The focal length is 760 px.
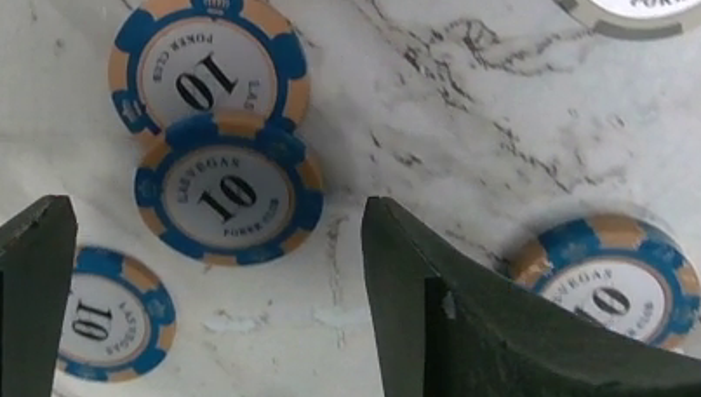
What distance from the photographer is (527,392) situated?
6.5 cm

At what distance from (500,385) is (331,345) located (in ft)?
0.389

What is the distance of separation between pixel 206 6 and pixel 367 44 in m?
0.032

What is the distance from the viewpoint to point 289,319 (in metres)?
0.183

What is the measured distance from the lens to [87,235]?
0.170 meters

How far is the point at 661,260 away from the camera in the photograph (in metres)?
0.167

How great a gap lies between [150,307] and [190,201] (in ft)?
0.106

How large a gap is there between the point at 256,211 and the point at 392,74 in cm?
4.2

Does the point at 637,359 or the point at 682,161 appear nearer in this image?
the point at 637,359

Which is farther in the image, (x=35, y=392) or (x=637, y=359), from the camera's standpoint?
(x=35, y=392)

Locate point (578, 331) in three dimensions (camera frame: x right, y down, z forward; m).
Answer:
(0.024, 0.014, 0.087)

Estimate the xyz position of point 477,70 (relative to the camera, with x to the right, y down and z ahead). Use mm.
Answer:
(24, -25, 150)

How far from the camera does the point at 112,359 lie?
18.6 cm

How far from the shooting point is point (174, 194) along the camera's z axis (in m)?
0.161

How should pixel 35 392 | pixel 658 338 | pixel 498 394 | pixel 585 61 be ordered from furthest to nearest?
pixel 658 338 > pixel 585 61 > pixel 35 392 > pixel 498 394

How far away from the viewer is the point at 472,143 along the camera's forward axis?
15.8 cm

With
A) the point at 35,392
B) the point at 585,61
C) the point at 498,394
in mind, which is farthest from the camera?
the point at 585,61

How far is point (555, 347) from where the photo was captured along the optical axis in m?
0.079

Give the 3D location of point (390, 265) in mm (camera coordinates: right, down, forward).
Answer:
(6, 10, 120)

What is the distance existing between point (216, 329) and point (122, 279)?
2.6 cm

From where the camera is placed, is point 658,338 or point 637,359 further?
point 658,338

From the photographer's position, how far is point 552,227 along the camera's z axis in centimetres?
17.0

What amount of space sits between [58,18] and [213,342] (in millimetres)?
87
